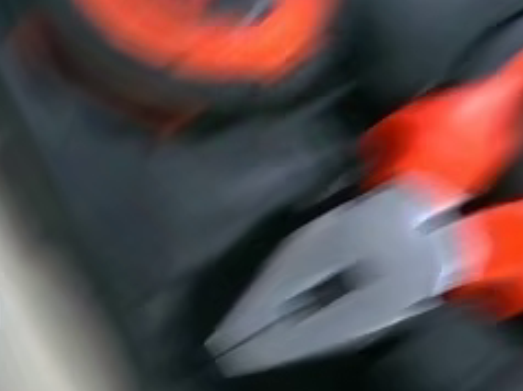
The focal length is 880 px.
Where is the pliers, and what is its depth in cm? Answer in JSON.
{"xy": [398, 251], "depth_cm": 13.4}
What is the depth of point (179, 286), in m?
0.13
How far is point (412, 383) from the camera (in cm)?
13.1
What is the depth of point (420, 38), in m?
0.16
